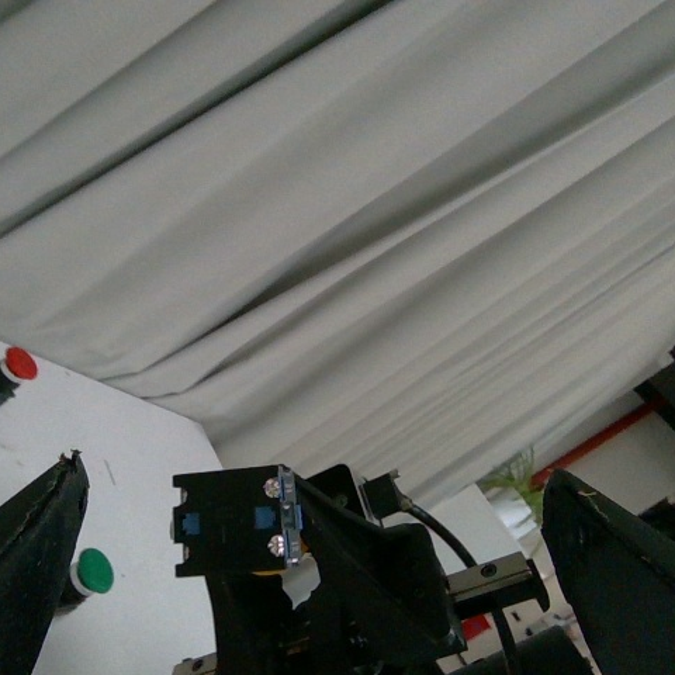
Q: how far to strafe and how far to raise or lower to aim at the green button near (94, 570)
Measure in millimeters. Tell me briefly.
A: Slide 141 mm to the left and 319 mm down.
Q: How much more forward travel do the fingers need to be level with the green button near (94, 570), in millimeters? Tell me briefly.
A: 227 mm more.
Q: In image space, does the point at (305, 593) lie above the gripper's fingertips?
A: No.
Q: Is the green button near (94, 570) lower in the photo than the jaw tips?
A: Yes.
